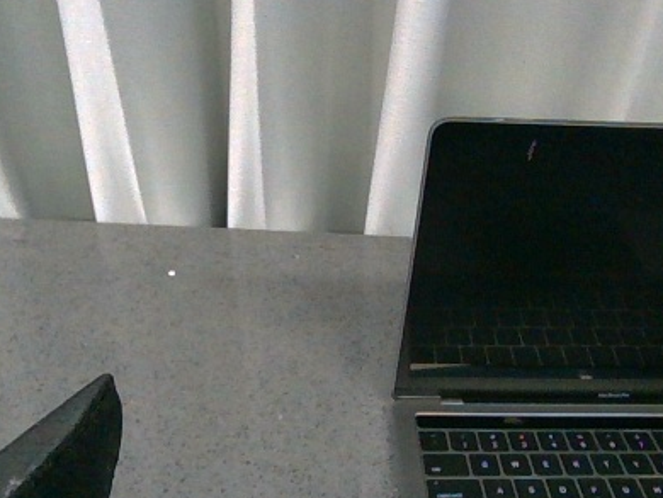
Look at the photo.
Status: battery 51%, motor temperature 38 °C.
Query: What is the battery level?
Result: 51%
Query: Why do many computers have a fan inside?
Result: The fan moves air through the computer to keep its parts from overheating.
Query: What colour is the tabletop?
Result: The tabletop is grey with small speckles.
Query: Estimate depth: the point at (332, 135). I need it in cm. Number only.
Result: 62.5
Query: Depth of the laptop at (607, 403) from the viewer? I need it in cm. Number only.
Result: 46.6
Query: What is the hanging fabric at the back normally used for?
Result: Covering a window or giving privacy
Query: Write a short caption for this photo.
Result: An open laptop on a speckled surface by a pale curtain
